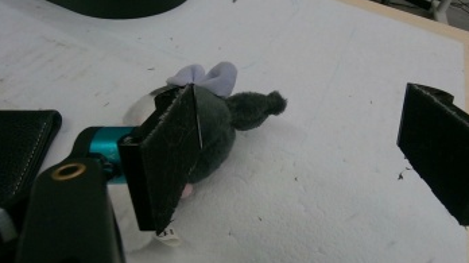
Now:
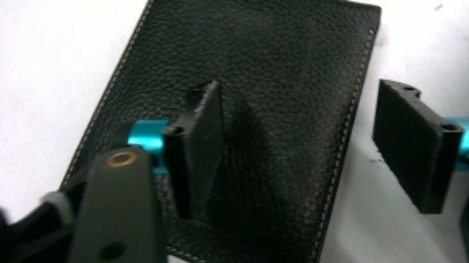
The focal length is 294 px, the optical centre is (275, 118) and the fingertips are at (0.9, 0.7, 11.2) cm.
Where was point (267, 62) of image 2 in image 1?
out of view
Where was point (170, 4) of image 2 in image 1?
out of view
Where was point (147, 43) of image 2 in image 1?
out of view
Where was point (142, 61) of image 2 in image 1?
out of view
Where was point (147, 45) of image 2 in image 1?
out of view
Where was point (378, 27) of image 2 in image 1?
[57, 121]
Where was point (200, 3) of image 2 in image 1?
out of view
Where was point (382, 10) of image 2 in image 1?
[59, 111]
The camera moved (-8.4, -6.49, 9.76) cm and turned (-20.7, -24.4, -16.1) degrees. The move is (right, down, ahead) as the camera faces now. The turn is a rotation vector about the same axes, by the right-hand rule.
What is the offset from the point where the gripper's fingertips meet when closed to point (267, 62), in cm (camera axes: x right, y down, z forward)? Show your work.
Same point in image 1: out of view, so can't triangulate
Depth ≈ 11.9 cm
Right of the camera = (x - centre x) * depth / focal length = (267 - 275) * 11.9 / 294 = -0.3 cm
Down from the camera = (y - centre y) * depth / focal length = (62 - 118) * 11.9 / 294 = -2.3 cm
Offset = (right, down, depth) - fingertips = (-0.3, -2.3, 11.9) - (0.9, 0.7, 11.2) = (-1.2, -3.0, 0.7) cm
Between the fingers? no
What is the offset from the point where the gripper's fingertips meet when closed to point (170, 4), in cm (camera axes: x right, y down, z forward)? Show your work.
Same point in image 1: out of view, so can't triangulate
Depth ≈ 13.3 cm
Right of the camera = (x - centre x) * depth / focal length = (170 - 275) * 13.3 / 294 = -4.8 cm
Down from the camera = (y - centre y) * depth / focal length = (4 - 118) * 13.3 / 294 = -5.2 cm
Offset = (right, down, depth) - fingertips = (-4.8, -5.2, 13.3) - (0.9, 0.7, 11.2) = (-5.7, -5.9, 2.1) cm
Between the fingers? no
